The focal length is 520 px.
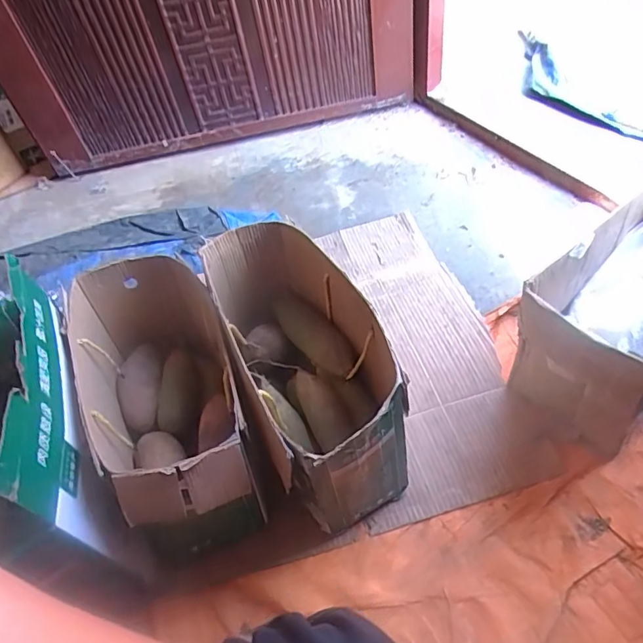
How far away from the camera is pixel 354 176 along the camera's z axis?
1286 mm

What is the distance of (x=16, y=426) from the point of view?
0.489 metres

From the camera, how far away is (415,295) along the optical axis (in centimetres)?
98.9

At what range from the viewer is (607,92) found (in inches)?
53.64

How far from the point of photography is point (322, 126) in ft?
4.654

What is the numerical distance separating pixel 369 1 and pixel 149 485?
1225mm

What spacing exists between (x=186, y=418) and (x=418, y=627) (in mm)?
411

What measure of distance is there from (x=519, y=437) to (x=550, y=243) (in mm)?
444

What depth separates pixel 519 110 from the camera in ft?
4.711

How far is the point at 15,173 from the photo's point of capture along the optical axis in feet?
4.466

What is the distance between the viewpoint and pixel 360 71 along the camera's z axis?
141.2 centimetres

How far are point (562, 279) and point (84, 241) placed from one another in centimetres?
99.2

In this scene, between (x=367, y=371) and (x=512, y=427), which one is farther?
(x=512, y=427)

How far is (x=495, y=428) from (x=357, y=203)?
2.006 feet

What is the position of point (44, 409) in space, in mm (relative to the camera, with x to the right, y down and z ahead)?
(-289, 92, 540)

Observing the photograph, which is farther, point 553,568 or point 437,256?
point 437,256

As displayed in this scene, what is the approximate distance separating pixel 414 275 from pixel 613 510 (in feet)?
1.711

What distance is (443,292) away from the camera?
985 millimetres

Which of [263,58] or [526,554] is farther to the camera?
[263,58]

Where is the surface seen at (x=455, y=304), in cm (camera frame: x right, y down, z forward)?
(24.8, -3.1, 95.9)

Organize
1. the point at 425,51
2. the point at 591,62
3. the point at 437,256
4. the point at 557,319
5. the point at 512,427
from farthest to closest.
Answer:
1. the point at 591,62
2. the point at 425,51
3. the point at 437,256
4. the point at 512,427
5. the point at 557,319

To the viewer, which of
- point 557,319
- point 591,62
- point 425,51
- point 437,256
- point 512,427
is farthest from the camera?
point 591,62

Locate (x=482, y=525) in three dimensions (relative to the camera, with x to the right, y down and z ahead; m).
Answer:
(0.223, 0.283, 0.716)
